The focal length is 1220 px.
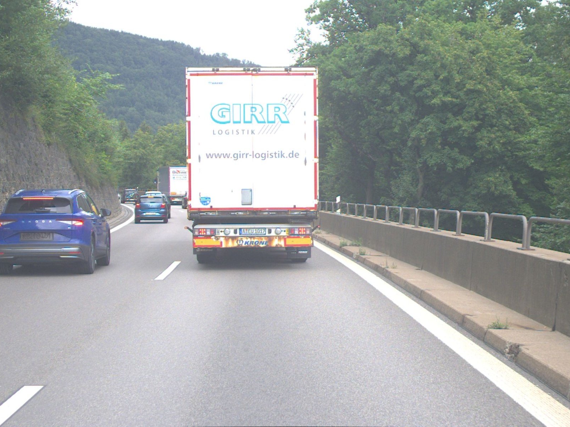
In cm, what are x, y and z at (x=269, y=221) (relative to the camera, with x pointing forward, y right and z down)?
(2676, -35, 18)

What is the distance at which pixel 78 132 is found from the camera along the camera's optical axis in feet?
163

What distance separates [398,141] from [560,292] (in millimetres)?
53170

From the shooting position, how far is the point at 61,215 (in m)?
21.3

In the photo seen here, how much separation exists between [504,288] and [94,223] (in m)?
9.03

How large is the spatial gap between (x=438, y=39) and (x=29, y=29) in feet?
79.1

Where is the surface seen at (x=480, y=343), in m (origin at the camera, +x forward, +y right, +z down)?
(12.28, 1.96, 1.30)

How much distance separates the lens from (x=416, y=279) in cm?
1938

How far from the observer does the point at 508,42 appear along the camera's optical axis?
57974 mm

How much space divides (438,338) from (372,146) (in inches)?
2506

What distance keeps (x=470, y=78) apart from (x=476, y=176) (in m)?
7.40

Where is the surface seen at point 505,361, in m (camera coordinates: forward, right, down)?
(10.99, 1.99, 1.32)

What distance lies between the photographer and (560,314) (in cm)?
1242

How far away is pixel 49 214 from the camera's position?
2131 cm

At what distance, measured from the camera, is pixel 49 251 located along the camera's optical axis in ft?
69.5

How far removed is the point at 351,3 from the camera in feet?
233

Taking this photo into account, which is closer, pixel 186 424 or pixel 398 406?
pixel 186 424

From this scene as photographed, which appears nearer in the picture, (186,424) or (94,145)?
(186,424)

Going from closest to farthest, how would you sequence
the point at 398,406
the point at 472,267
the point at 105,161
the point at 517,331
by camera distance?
1. the point at 398,406
2. the point at 517,331
3. the point at 472,267
4. the point at 105,161

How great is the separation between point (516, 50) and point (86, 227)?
39573 millimetres

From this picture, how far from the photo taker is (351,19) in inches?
2779

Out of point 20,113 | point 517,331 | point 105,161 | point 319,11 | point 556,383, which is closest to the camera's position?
point 556,383

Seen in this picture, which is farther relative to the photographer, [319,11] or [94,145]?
[319,11]
